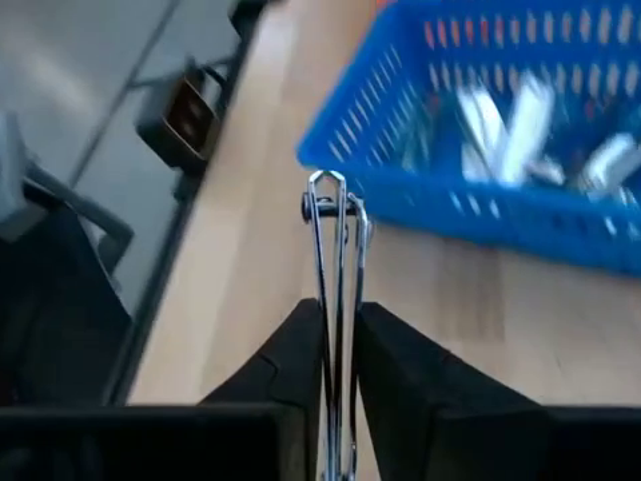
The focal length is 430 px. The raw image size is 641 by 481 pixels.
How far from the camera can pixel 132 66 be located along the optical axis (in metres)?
2.39

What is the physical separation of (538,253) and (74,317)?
2.231 feet

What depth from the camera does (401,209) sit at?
0.655 feet

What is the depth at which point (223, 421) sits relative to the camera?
0.114 feet

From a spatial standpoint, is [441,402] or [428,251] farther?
[428,251]

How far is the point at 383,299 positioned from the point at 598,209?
0.10 meters

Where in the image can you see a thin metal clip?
[329,289]

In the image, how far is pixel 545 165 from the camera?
203 millimetres

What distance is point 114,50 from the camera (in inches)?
102.86

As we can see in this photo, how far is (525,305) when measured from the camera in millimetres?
182

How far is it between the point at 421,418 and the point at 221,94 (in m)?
0.34

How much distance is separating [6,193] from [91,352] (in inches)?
10.09

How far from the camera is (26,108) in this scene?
2662mm

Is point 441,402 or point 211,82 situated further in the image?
point 211,82

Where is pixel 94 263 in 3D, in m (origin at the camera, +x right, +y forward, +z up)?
(-0.450, 0.833, -0.047)

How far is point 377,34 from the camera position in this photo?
222 mm

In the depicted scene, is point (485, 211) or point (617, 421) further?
point (485, 211)

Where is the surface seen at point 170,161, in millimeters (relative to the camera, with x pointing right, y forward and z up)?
(-104, 295, 55)
